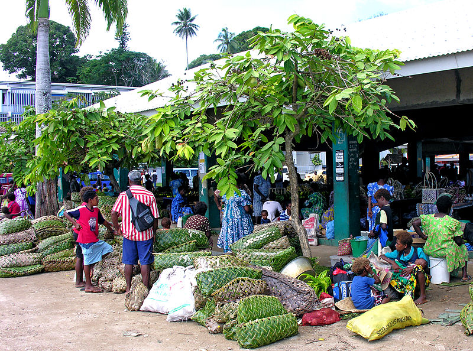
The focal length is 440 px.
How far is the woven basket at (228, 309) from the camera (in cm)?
469.5
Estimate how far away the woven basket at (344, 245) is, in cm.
777.3
